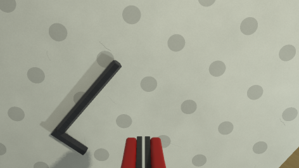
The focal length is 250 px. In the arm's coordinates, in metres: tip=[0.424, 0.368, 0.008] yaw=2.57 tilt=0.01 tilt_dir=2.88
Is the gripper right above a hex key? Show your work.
Hex key: pixel (82, 106)
Where the gripper would land: (142, 85)
Error right in the picture ~ -0.042 m
Error up in the picture ~ -0.014 m
Picture right, in the arm's axes = (cos(yaw), sin(yaw)) = (cos(2.57), sin(2.57)) = (-0.841, 0.541)
Picture up, in the arm's axes = (-sin(yaw), cos(yaw)) = (-0.541, -0.841)
Move = error right * picture right + error up * picture up = -0.042 * (-0.841, 0.541) + (-0.014) * (-0.541, -0.841) = (0.043, -0.011) m
New position = tip + move = (0.424, 0.368) + (0.043, -0.011) = (0.467, 0.357) m
Length of the move = sqrt(0.043**2 + (-0.011)**2) = 0.044 m
Lined up (within 0.02 m)? 0.044 >= 0.02, so no
